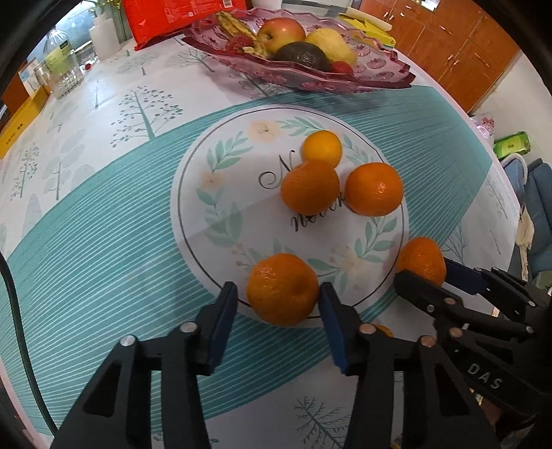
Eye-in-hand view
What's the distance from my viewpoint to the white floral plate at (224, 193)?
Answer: 15.3 centimetres
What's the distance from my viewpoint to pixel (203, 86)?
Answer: 19.3 centimetres
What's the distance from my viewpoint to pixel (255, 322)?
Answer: 12.8 centimetres
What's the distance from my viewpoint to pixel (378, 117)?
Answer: 21.1 centimetres
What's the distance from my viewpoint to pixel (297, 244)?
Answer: 14.7 centimetres
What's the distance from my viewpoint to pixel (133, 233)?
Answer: 13.4 centimetres
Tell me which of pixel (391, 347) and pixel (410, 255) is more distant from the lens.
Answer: Pixel (410, 255)
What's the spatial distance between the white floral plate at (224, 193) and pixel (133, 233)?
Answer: 7.8 centimetres
